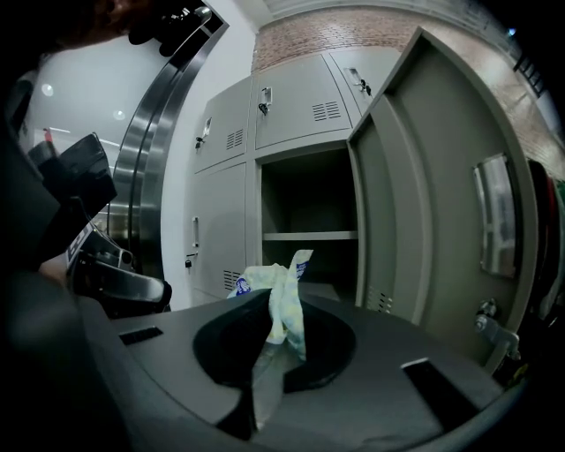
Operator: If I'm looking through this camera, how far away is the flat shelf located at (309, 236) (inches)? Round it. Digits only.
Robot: 13
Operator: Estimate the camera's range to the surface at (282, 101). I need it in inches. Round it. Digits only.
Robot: 13
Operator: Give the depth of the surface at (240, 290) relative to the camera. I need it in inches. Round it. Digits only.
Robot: 5
